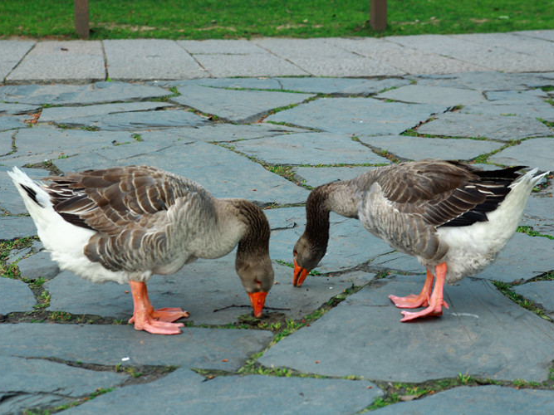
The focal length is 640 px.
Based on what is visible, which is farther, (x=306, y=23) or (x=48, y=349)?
(x=306, y=23)

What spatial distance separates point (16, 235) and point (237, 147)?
2.56m

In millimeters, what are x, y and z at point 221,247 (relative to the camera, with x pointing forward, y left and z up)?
(3722, 325, -235)

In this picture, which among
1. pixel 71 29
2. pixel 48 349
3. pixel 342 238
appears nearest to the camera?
pixel 48 349

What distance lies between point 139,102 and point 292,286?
4778 mm

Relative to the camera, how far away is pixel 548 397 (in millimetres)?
2878

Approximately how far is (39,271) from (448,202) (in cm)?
265

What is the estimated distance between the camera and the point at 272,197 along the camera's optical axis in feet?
17.7

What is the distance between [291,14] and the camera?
1435 cm

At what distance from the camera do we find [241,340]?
3.48m

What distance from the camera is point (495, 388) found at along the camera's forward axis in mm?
2975

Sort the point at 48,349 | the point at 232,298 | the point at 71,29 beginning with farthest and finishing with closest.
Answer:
1. the point at 71,29
2. the point at 232,298
3. the point at 48,349

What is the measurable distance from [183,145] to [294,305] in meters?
3.05

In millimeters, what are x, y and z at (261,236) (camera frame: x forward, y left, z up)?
(3807, 94, -176)

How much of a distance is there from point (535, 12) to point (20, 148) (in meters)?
13.0

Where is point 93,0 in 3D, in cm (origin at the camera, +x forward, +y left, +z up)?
(1529, 441, 497)

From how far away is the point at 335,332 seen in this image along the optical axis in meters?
3.55

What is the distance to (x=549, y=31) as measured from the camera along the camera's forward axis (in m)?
13.1

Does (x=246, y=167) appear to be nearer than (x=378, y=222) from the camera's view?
No

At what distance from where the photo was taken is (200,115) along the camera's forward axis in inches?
302

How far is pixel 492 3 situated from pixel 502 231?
14048 mm

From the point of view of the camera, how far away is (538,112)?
25.4 ft

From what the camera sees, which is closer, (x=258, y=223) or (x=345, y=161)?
(x=258, y=223)
